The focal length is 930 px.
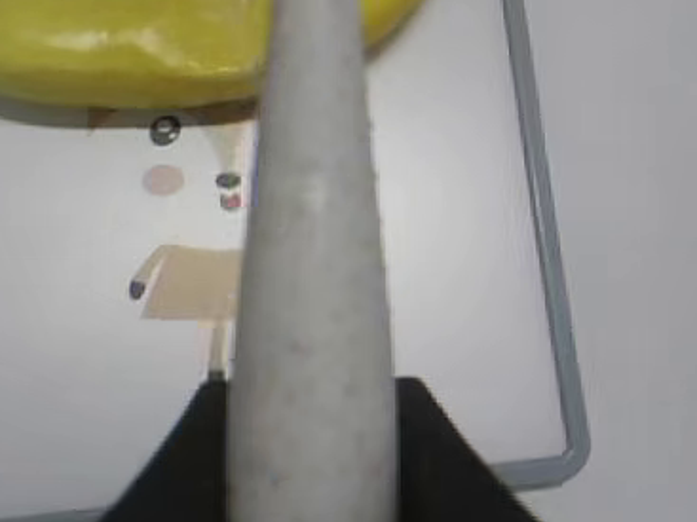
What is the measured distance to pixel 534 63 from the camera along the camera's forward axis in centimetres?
32.5

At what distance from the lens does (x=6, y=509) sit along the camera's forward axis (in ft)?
0.911

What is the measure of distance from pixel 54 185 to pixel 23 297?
3.7cm

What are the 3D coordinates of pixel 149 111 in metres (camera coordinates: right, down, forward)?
(-0.066, -0.050, 0.306)

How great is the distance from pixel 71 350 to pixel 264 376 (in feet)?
0.692

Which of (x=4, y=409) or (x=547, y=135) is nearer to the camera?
(x=4, y=409)

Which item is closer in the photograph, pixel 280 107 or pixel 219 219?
pixel 280 107

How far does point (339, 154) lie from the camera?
10.5cm

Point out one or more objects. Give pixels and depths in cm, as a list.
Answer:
- handle [308, 300]: 9.5 cm
- banana [185, 4]: 28.4 cm

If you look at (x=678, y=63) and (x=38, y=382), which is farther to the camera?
(x=678, y=63)

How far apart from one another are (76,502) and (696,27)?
0.860ft

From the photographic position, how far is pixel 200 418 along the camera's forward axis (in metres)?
0.104

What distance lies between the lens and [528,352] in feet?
0.991

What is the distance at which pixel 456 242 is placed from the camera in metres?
0.307

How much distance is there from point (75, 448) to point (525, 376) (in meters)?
0.143

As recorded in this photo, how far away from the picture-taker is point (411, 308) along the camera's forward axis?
0.301 meters

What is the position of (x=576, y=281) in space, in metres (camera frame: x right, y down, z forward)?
(0.076, 0.007, 0.312)

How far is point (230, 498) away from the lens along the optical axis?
92 millimetres
